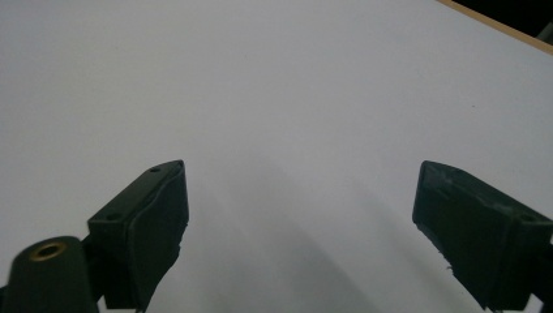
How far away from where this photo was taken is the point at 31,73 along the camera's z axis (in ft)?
0.57

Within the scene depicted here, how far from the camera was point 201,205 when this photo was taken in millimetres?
133

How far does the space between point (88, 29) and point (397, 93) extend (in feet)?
0.78

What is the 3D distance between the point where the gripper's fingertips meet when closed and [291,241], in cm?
3.5

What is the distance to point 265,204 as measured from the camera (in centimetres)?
13.8

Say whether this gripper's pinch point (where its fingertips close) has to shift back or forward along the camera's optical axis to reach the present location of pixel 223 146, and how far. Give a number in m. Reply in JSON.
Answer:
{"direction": "forward", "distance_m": 0.044}

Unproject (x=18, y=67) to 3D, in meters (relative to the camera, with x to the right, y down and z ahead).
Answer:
(-0.160, -0.056, 0.176)

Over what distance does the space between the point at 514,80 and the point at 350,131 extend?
18.7 centimetres

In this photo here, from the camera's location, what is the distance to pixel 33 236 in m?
0.11

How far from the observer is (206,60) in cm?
20.6

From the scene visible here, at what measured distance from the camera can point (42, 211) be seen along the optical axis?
12.1 centimetres

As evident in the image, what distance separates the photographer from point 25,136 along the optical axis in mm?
144

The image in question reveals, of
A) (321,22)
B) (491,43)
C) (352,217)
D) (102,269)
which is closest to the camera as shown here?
(102,269)

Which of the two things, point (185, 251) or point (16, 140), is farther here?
point (16, 140)

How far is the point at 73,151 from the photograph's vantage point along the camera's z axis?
5.58 inches

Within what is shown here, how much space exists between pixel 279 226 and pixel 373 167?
6.7 cm

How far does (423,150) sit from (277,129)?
0.09 metres

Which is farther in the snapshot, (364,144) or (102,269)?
(364,144)

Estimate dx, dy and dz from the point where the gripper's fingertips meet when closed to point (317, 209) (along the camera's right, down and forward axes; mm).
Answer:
(12, 20, 27)

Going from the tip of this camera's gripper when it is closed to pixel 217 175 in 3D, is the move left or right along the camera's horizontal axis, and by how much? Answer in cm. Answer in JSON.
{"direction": "left", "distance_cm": 3.9}

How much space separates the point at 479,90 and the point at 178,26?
252 mm

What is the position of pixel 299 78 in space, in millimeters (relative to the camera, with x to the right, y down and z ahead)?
(17, -56, 206)

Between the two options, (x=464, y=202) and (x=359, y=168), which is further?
(x=359, y=168)

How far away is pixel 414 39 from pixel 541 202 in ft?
0.59

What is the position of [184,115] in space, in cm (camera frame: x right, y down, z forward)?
(-5.4, -2.4, 16.8)

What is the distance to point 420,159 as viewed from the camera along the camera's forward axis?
171 mm

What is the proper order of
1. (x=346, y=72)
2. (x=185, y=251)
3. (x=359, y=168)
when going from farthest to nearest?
(x=346, y=72)
(x=359, y=168)
(x=185, y=251)
